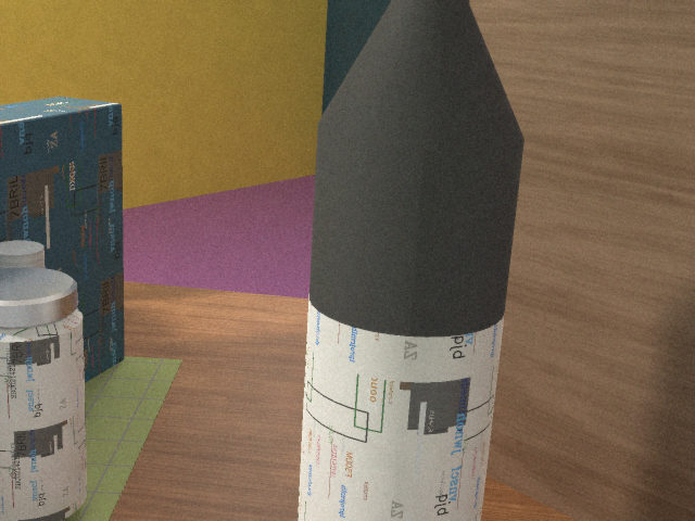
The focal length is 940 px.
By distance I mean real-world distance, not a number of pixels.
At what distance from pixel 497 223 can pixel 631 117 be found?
139 millimetres

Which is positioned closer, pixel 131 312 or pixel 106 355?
pixel 106 355

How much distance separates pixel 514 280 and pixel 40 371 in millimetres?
266

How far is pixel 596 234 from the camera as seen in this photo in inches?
19.81

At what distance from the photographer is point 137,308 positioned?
2.732ft

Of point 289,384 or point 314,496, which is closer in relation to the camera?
point 314,496

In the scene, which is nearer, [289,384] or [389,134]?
[389,134]

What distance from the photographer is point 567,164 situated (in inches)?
20.03

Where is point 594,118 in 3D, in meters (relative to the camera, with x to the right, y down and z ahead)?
(0.130, -0.074, 0.493)

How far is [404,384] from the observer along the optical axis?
0.388 m

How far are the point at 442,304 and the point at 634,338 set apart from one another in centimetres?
16.6

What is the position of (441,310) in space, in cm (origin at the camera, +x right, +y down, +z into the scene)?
(3.8, 2.0, 38.0)

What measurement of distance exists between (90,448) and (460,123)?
34.9 centimetres

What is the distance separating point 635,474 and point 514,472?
83 mm

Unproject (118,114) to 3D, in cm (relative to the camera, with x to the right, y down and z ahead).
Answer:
(-16.2, -10.3, 66.3)

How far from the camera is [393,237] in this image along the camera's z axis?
37.1 centimetres

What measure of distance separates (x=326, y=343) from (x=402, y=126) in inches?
3.94

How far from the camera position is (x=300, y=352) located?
76.0cm

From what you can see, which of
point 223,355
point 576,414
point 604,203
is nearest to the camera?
point 604,203

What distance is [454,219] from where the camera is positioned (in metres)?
0.369

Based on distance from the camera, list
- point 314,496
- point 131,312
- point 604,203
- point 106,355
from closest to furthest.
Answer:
point 314,496 < point 604,203 < point 106,355 < point 131,312

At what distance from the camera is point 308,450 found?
16.75 inches

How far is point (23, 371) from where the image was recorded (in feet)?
1.528
